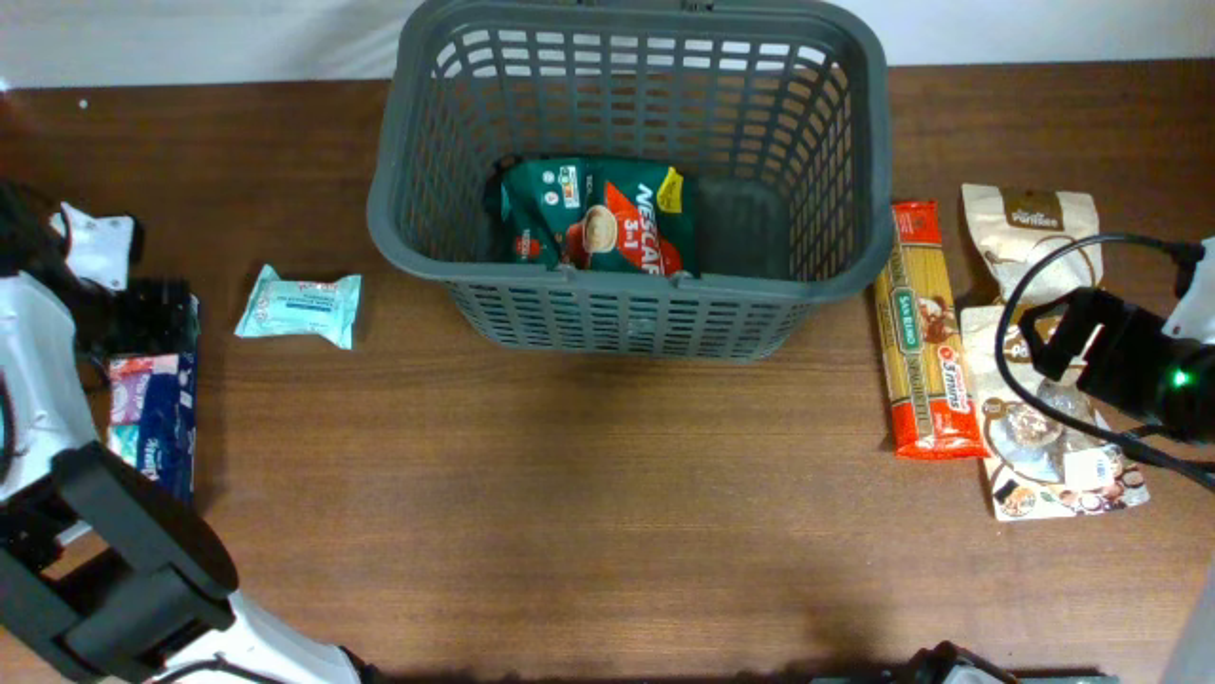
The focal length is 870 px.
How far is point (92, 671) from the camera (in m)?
0.476
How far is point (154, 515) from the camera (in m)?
0.462
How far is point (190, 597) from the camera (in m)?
0.483
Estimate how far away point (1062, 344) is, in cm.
58.7
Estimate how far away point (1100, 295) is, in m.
0.582
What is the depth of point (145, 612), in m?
0.475
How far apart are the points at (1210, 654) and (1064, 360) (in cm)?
23.6
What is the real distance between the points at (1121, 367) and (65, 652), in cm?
65.7
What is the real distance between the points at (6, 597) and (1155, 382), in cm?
67.4
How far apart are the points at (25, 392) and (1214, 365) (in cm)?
70.0
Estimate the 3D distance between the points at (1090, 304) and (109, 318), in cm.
74.0
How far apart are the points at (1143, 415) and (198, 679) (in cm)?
63.5
